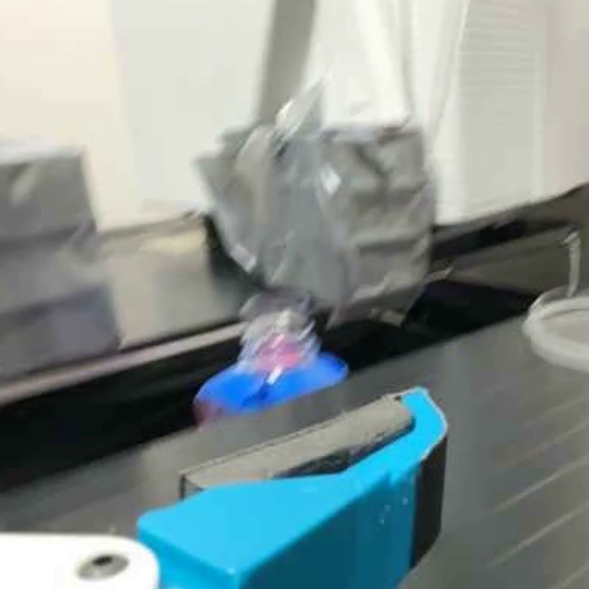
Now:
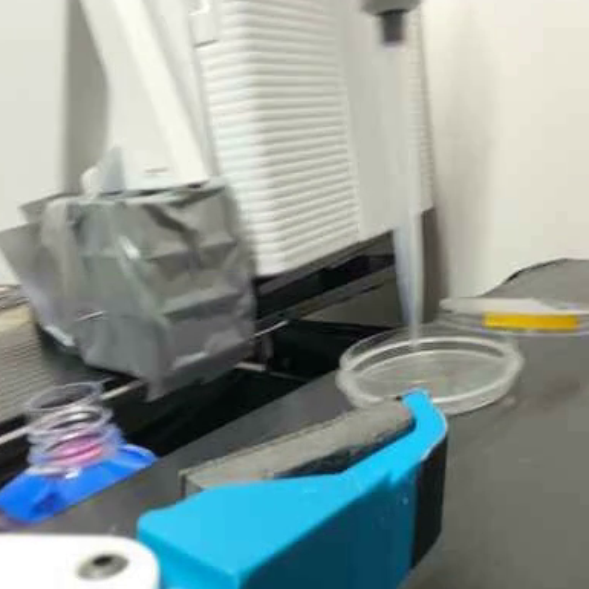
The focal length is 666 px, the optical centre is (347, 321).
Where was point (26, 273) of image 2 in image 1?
[220, 197]
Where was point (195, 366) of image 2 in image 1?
[370, 300]
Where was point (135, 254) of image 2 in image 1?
[332, 186]
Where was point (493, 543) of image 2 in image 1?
out of view
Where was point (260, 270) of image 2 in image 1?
[439, 217]
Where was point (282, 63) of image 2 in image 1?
[490, 10]
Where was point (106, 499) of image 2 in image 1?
[315, 400]
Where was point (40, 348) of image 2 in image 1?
[214, 269]
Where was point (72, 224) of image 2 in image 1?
[274, 154]
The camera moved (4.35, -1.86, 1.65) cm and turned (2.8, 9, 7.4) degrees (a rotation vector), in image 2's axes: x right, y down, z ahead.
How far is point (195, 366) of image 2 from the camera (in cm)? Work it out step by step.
In image 1: (370, 300)
Lens distortion: small
Corrected for the turn = (370, 300) rotated by (-2.8, -9, -7.4) degrees = (264, 336)
Disparity in x = 264 - 195 = 69 px
Pixels from centre = 264 - 347 = -83 px
Depth = (focal length * move right - pixels from centre * move ahead) / disparity = (666 * 4.35 - (-83) * 1.65) / 69 = (2897.1 - (-136.95)) / 69 = 3034.05 / 69 = 44.0 cm
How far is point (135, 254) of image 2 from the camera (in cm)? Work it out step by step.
In image 1: (332, 186)
Lens distortion: small
Corrected for the turn = (332, 186) rotated by (-2.8, -9, -7.4) degrees = (211, 227)
Disparity in x = 211 - 135 = 76 px
Pixels from centre = 211 - 347 = -136 px
Depth = (focal length * move right - pixels from centre * move ahead) / disparity = (666 * 4.35 - (-136) * 1.65) / 76 = (2897.1 - (-224.4)) / 76 = 3121.5 / 76 = 41.1 cm
